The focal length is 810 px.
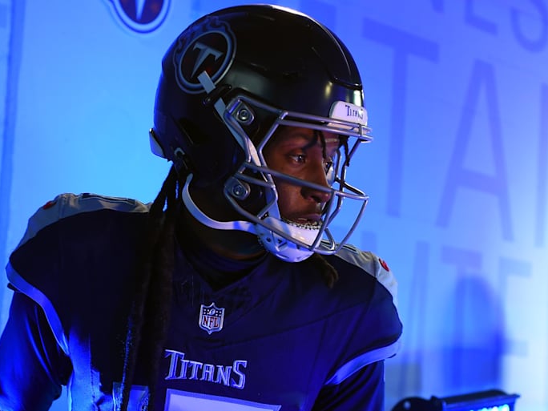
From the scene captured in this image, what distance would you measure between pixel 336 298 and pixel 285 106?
0.31 m

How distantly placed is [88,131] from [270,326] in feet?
2.55

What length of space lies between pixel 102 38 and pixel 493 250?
5.17 ft

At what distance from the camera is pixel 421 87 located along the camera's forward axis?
99.7 inches

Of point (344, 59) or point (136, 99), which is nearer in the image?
point (344, 59)

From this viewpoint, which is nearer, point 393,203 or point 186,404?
point 186,404

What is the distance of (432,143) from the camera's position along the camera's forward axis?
8.41 ft

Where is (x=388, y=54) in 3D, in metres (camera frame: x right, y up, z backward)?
(0.35, 0.46, -2.43)

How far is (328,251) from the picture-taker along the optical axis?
1125mm

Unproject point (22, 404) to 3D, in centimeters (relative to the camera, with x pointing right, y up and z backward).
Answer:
(-37, -29, -120)

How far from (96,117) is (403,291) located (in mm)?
1135

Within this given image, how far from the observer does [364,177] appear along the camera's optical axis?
7.70ft

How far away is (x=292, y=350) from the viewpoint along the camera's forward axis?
1.19 metres

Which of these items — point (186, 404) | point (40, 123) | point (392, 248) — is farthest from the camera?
point (392, 248)

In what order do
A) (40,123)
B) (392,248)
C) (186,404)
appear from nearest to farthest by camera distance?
(186,404), (40,123), (392,248)

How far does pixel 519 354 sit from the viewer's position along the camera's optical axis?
2.87m

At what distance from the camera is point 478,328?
273 cm

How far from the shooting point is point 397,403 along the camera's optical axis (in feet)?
7.33

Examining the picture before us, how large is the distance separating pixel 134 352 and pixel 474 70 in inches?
75.9

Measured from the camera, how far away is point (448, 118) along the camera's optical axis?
261cm

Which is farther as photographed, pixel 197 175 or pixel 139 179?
pixel 139 179

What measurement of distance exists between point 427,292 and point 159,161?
1.06 metres

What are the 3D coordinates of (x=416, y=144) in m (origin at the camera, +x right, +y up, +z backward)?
(0.45, 0.19, -2.52)
